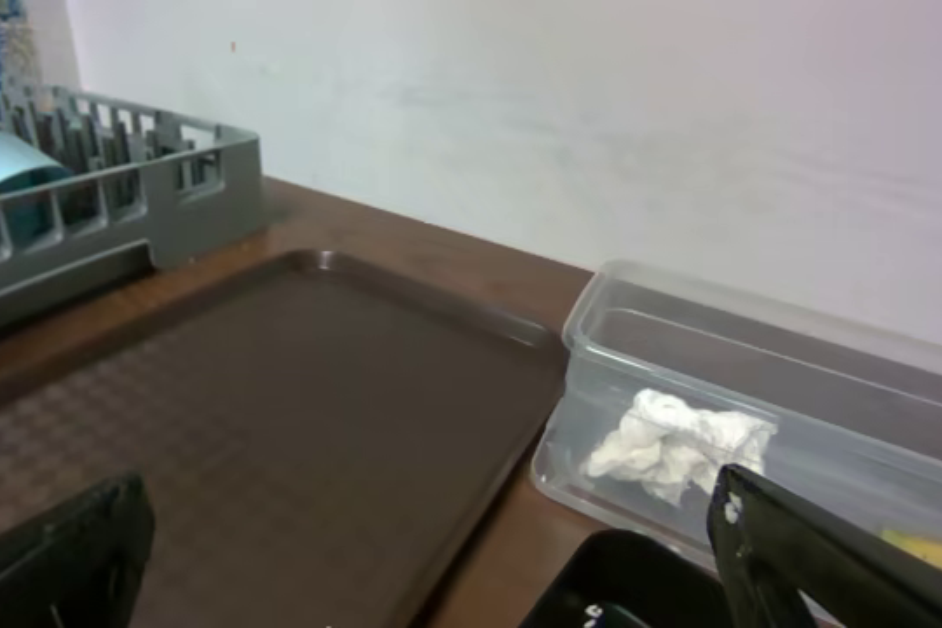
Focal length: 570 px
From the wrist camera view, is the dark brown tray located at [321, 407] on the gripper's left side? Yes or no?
Yes.
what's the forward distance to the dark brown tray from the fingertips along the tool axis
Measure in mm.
About 243 millimeters.
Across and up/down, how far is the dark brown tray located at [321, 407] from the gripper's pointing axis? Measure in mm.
Left: 66 millimeters, then down: 142 millimeters.
